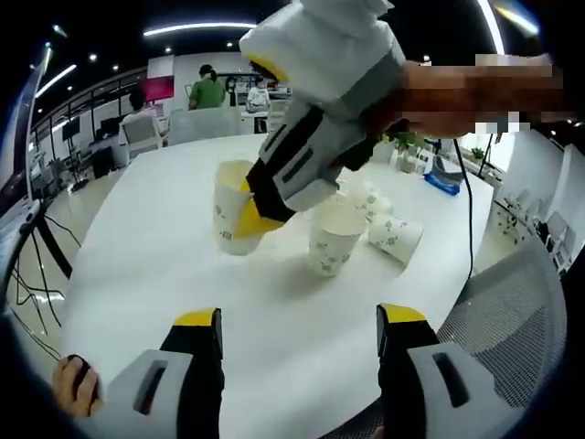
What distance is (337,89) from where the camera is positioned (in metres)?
0.071

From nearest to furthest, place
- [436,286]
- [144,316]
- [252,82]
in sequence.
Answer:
[144,316]
[436,286]
[252,82]

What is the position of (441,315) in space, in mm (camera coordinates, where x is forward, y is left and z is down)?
(199, -215, 141)

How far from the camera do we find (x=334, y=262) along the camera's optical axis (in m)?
0.245

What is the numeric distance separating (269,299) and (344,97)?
0.733ft

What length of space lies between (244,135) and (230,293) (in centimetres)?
101.7

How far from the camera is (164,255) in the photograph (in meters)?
0.256

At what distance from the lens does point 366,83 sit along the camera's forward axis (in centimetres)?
7.0

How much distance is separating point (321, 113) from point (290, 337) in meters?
0.215

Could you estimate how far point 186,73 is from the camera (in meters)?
3.203

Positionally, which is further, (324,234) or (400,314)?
(324,234)

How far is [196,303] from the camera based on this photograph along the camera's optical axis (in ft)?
0.666

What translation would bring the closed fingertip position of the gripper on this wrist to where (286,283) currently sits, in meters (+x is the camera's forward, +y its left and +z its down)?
(0.122, 0.011, 0.035)

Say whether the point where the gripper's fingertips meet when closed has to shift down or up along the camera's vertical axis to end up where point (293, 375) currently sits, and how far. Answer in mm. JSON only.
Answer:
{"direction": "down", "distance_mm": 106}

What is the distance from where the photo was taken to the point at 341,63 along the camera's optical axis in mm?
61

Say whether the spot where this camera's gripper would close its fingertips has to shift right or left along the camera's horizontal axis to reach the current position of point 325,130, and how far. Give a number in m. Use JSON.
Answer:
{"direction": "right", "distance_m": 0.019}

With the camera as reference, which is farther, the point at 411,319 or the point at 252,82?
the point at 252,82

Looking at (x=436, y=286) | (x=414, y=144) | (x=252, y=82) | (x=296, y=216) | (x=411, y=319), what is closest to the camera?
(x=411, y=319)

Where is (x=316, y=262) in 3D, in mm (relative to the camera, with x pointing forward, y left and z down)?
(255, -27, 57)

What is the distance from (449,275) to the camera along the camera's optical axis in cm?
26.3

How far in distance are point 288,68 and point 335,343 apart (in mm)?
239

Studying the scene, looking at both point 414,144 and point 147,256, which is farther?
point 414,144

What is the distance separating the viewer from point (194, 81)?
11.382 feet

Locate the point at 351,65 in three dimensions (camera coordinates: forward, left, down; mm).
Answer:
(62, -24, -67)

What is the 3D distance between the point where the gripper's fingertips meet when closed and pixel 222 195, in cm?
9.6

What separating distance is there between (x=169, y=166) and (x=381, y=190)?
72.8 centimetres

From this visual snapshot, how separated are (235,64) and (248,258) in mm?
5669
